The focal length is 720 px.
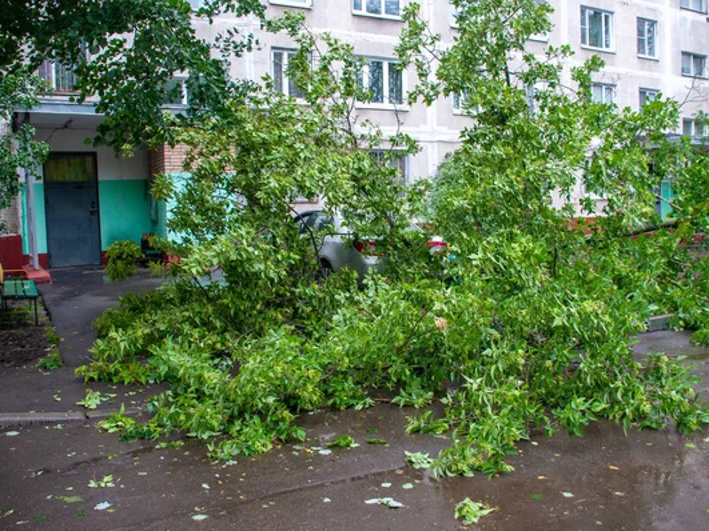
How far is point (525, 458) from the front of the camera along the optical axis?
5.29 meters

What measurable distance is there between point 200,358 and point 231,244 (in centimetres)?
104

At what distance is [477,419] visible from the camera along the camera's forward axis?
232 inches

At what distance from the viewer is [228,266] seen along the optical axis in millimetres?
6781

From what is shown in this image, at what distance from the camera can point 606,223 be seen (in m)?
7.15

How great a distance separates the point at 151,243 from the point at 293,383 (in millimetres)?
2544

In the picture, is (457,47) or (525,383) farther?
(457,47)

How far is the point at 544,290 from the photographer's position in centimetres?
597

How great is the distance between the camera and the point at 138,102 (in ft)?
28.6

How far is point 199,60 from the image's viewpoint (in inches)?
344

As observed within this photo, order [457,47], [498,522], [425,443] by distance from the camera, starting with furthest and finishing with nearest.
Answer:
[457,47]
[425,443]
[498,522]

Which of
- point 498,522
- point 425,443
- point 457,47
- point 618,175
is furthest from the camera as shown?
point 457,47

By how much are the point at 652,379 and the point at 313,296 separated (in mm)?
3432

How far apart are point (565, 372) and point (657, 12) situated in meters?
27.4

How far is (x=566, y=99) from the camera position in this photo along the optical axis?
7488 millimetres

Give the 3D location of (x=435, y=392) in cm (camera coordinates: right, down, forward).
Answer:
(78, 122, 690)

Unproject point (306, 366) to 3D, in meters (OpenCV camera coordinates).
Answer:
(-0.40, 0.84, 5.98)

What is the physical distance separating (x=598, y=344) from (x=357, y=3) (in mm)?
18406

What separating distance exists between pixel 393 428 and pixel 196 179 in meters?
3.24

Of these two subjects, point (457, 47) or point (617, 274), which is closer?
point (617, 274)

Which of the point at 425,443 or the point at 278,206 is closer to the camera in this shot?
the point at 425,443

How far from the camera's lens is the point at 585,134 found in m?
6.83

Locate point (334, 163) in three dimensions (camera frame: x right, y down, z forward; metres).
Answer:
(-0.20, -1.03, 7.25)
